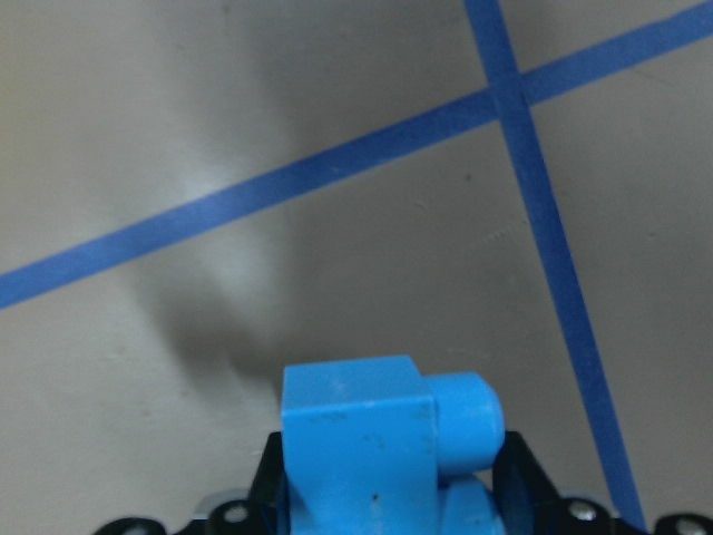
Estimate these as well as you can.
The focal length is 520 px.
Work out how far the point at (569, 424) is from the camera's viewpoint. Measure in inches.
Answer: approximately 7.6 inches
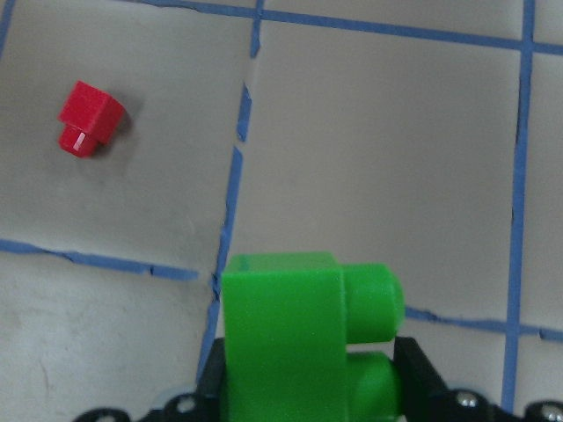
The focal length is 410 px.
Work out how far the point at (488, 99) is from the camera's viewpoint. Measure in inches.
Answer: approximately 13.9 inches
